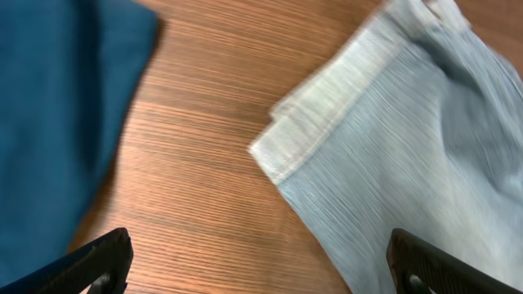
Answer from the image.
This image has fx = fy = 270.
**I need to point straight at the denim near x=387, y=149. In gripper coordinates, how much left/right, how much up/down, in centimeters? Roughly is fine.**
To line the gripper up with the denim near x=387, y=149 in its own frame, it should move 11 centimeters to the right and 3 centimeters down.

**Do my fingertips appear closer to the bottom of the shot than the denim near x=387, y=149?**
Yes.

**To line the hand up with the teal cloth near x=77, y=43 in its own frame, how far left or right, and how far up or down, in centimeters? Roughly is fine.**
The in-plane displacement from the gripper axis to the teal cloth near x=77, y=43 amounts to 13 centimeters to the left and 6 centimeters up.

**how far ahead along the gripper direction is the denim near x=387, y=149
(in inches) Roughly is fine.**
About 5 inches along the axis.

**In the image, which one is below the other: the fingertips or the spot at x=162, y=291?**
The spot at x=162, y=291 appears below the fingertips in the image.

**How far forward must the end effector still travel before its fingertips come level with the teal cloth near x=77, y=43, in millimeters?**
I'd say 122 millimeters.

